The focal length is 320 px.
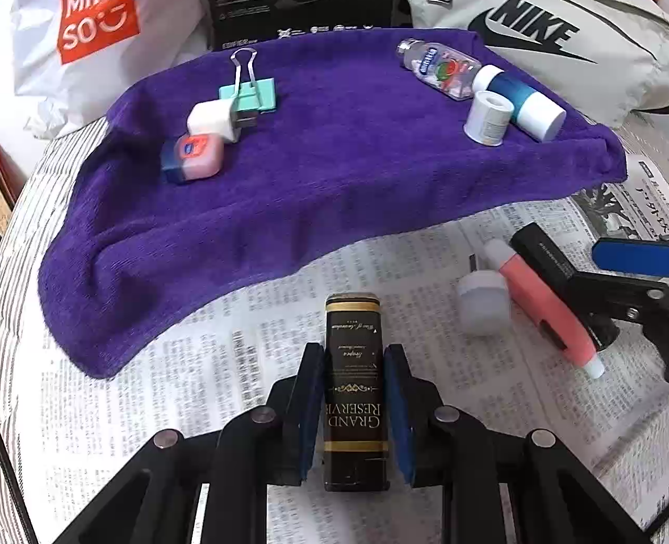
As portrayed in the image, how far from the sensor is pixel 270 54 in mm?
231

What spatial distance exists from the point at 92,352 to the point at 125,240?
5.3 cm

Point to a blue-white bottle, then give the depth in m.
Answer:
[525,103], 0.183 m

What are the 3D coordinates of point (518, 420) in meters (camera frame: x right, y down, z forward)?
(0.076, 0.063, 0.108)

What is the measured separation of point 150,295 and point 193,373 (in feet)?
0.126

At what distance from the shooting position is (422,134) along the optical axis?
7.71 inches

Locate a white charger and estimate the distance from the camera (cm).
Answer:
[213, 119], 17.4 cm

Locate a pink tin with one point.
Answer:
[192, 158]

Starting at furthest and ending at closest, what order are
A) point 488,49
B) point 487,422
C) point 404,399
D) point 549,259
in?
point 488,49
point 549,259
point 487,422
point 404,399

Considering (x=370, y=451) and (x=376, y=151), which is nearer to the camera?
(x=370, y=451)

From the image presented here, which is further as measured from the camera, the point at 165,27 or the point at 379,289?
the point at 165,27

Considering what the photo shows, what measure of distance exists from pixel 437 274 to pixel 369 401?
71 mm

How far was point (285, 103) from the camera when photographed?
218 millimetres

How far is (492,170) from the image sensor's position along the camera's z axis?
0.470 feet

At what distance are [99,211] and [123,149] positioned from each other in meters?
0.053

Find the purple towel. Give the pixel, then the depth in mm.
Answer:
(331, 181), 127 mm

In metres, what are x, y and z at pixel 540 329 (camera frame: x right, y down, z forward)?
(0.098, 0.028, 0.129)

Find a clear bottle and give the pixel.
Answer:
(437,66)

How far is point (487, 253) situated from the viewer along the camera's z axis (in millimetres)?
140

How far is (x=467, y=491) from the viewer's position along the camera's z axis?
4.9 centimetres

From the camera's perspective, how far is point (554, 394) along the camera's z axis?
11.2cm

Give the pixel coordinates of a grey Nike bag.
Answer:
(541, 24)

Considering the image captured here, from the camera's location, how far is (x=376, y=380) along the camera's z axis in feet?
0.360
